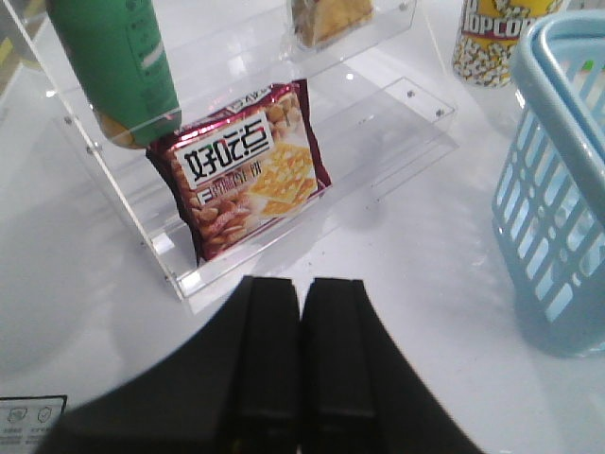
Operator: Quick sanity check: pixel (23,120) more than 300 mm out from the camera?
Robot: Yes
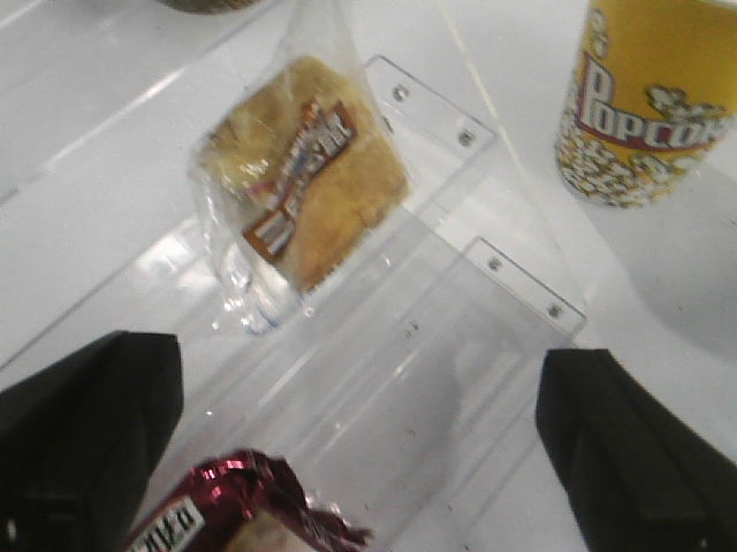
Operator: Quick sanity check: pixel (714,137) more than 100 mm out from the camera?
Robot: Yes
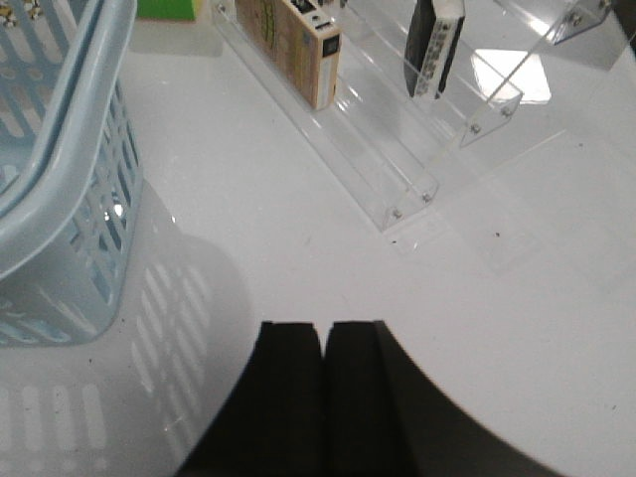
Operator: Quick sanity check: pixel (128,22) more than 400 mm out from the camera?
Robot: No
